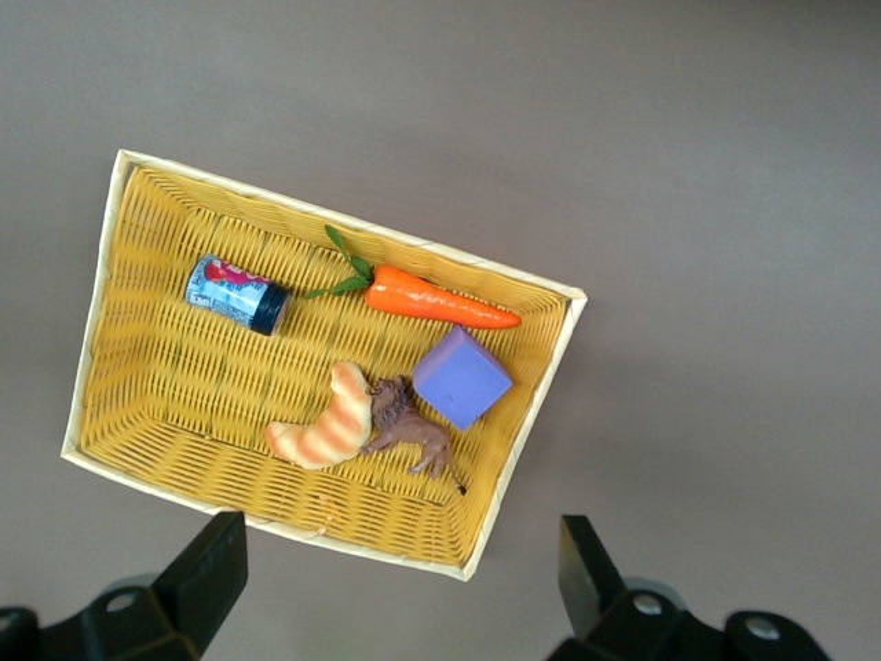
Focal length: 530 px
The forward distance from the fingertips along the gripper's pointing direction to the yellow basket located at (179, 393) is 35.5 cm.
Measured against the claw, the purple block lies right.
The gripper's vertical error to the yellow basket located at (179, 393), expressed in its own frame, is 4.0 cm down.
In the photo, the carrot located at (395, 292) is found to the left of the gripper.
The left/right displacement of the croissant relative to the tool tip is 9.9 cm to the left.
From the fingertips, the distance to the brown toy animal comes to 33.7 cm.
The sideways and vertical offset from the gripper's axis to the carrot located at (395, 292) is 2.8 cm to the left and 5.9 cm up.
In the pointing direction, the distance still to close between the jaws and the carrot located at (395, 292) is 31.3 cm.
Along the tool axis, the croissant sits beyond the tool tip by 32.6 cm.
